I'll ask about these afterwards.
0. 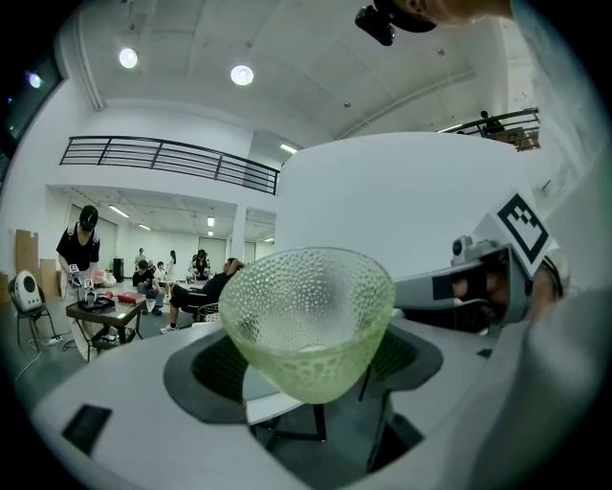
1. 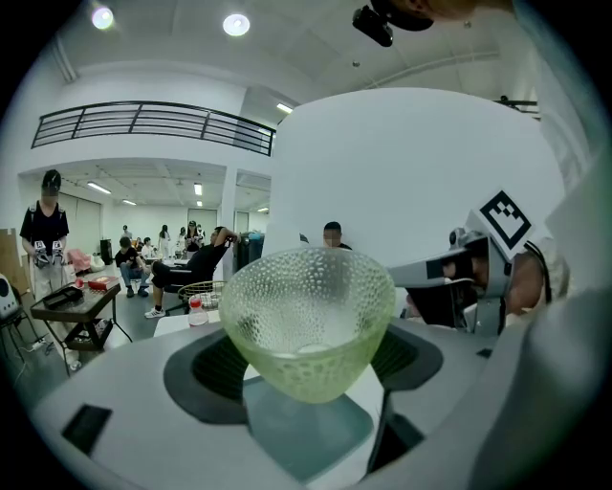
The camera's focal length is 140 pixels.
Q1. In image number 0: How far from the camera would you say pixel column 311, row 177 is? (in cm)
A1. 251 centimeters from the camera.

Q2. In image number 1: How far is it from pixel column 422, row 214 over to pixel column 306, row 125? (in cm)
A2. It comes to 230 centimeters.

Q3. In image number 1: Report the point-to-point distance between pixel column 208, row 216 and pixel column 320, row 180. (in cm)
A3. My estimate is 705 centimeters.

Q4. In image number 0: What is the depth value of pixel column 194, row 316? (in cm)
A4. Pixel column 194, row 316 sits about 163 centimeters away.

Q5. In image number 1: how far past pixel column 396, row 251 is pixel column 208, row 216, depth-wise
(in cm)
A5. 537 centimeters.

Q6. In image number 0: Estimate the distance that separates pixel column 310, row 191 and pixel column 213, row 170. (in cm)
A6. Roughly 240 centimeters.

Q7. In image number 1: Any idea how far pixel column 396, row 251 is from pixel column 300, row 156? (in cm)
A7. Roughly 203 centimeters in a straight line.

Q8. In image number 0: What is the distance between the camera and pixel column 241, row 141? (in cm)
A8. 328 centimeters or so.

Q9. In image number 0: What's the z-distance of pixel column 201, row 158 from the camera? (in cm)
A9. Maybe 262 centimeters.

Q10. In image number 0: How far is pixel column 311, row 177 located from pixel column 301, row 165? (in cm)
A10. They're about 55 centimeters apart.

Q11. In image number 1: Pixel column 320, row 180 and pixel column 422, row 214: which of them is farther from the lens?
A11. Pixel column 320, row 180 is further.

